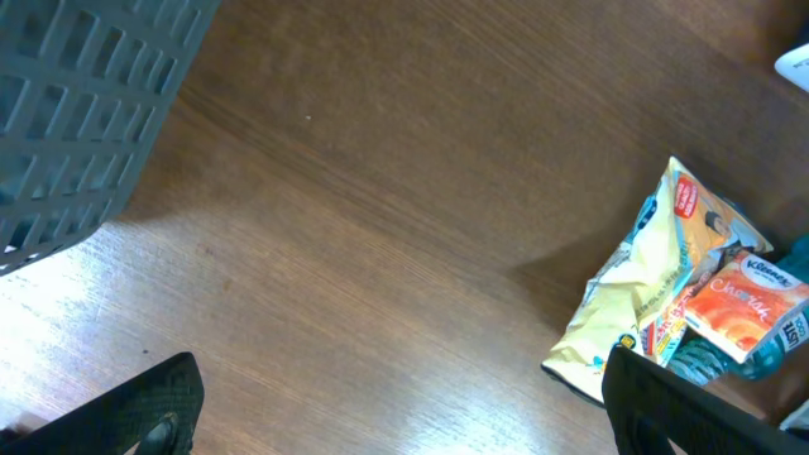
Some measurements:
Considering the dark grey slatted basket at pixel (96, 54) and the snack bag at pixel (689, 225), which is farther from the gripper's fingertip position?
the snack bag
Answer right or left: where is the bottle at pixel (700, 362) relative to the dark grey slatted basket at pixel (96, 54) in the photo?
right
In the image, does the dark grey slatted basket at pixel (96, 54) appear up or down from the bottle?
up
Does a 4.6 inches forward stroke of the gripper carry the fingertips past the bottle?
no
